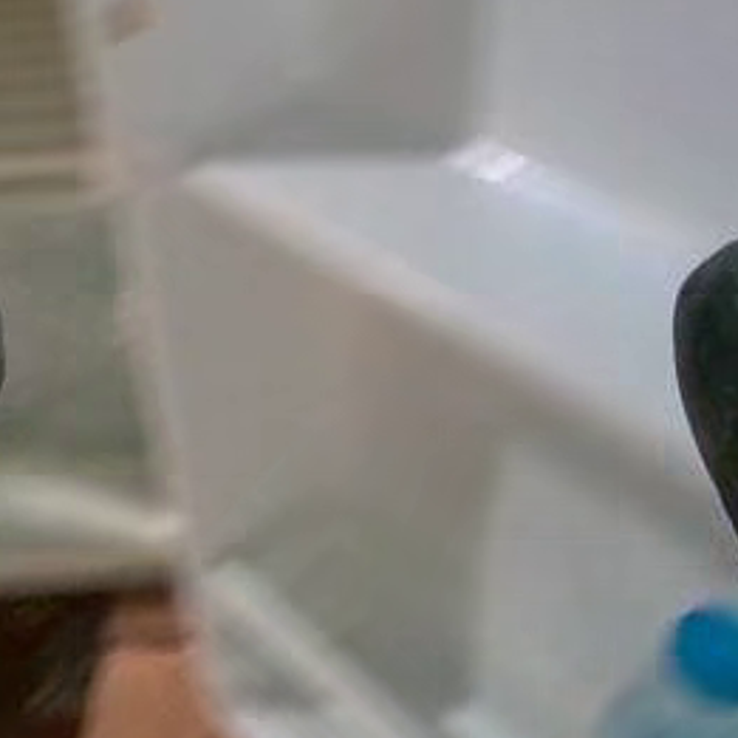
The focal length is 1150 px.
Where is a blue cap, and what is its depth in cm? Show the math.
Location: (719, 646)
Endpoints: (721, 606), (721, 702)
Span in the image = 702 - 606 = 96 px
Physical span ≈ 3.0 cm
Distance = focal length · physical span / span in the image = 1150 · 3.0 / 96 = 35.9 cm
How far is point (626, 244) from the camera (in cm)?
34.7
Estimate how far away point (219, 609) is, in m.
0.556
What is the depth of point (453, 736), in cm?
54.3
